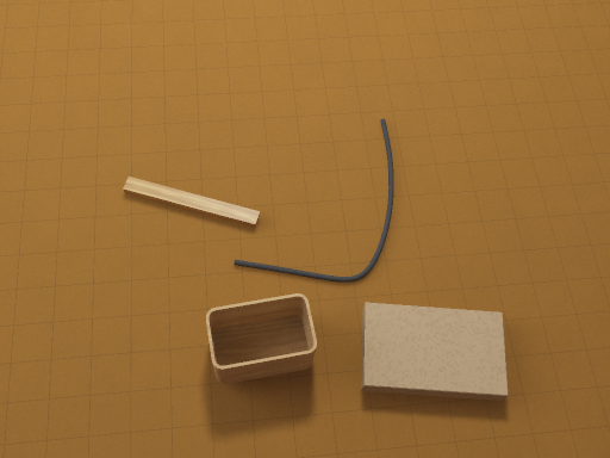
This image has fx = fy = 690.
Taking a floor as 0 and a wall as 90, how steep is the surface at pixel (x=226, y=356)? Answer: 0°
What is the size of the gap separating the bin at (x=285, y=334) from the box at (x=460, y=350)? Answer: 5.0 centimetres
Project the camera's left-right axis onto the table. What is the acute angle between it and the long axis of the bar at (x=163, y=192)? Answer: 15°
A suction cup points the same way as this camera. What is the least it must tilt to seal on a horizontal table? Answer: 26°
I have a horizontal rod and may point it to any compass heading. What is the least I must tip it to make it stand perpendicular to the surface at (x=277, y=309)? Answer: 0°
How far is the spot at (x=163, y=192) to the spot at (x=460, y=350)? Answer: 36.1 centimetres
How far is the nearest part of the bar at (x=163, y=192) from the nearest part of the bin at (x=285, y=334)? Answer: 10.5 centimetres
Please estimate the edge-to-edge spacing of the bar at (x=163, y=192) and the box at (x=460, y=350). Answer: 14.9 centimetres
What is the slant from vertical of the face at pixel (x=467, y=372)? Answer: 90°
